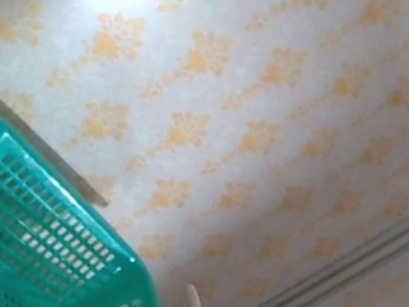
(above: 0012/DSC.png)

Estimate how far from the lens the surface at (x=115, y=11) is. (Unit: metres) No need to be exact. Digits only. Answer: 0.53
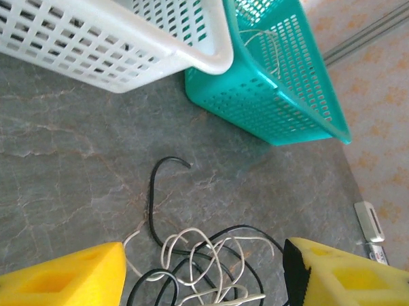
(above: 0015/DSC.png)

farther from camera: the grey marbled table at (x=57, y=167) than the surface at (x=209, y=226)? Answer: No.
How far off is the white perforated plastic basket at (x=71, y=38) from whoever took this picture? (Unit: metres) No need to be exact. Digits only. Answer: 0.16
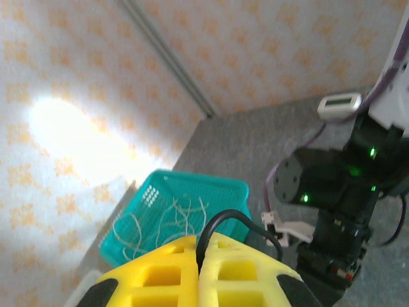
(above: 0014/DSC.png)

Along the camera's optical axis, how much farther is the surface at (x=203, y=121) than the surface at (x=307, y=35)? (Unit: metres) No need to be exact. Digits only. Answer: 0.34
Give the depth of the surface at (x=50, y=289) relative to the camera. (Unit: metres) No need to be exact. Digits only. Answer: 0.60
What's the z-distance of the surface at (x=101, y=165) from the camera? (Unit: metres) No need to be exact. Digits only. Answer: 0.70
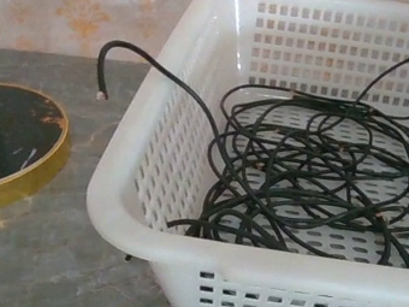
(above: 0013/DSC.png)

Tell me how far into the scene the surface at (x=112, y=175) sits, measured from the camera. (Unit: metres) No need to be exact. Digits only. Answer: 0.21
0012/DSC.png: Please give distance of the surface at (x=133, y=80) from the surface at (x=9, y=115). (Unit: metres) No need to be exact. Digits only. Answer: 0.12
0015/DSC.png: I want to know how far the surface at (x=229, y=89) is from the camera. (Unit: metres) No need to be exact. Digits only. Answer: 0.28
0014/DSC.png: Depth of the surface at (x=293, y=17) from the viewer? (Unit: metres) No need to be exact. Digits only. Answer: 0.62
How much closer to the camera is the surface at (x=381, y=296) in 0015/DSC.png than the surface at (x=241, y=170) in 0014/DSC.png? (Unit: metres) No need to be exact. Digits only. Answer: 0.62
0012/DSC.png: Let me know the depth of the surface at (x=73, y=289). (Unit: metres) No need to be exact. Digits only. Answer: 0.60
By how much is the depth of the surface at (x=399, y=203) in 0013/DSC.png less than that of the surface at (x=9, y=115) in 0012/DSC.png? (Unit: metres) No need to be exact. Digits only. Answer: 0.21
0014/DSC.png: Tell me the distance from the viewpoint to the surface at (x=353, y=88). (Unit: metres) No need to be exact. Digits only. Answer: 0.65
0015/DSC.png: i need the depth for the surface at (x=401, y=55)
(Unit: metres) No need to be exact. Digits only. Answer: 0.72
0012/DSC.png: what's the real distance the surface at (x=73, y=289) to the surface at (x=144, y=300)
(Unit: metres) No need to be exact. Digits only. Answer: 0.07
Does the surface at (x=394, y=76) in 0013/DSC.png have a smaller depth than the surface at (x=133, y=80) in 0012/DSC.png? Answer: Yes.
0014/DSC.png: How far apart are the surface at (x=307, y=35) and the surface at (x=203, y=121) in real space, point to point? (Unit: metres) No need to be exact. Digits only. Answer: 0.46
